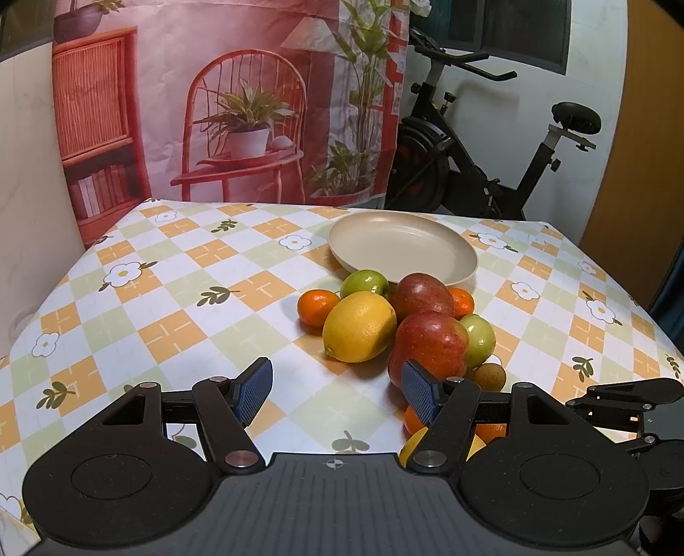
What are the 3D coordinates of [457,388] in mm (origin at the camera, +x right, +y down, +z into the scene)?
(40, 33, 97)

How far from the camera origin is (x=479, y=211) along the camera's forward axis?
1.240 metres

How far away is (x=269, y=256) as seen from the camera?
0.398 meters

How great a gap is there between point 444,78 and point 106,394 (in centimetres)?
177.7

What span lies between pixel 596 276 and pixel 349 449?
522 millimetres

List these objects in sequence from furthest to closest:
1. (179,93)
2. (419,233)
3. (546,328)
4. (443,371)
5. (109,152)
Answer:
(179,93) > (109,152) > (419,233) > (546,328) > (443,371)

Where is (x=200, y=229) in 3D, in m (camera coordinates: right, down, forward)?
(-0.204, -0.090, 0.448)

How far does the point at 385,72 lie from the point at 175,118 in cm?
83.0

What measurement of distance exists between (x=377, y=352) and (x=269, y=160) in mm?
845

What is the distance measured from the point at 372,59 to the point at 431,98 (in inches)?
13.67

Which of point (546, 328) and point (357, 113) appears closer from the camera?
point (546, 328)

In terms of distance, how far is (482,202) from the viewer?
1200 millimetres

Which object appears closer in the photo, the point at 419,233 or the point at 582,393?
the point at 582,393

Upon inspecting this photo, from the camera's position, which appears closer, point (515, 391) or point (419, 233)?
point (515, 391)

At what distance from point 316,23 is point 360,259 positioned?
871mm

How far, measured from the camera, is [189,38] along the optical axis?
0.542m

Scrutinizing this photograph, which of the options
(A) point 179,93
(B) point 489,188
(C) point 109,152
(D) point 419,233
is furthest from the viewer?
(B) point 489,188

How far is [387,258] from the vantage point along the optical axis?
1.319 ft

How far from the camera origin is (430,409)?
104 millimetres

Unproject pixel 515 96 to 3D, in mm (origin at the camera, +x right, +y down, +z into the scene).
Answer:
(831, -891, 1101)

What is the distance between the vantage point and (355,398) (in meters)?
0.240

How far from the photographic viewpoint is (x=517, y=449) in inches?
2.25

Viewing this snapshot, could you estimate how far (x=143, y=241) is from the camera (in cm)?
41.1
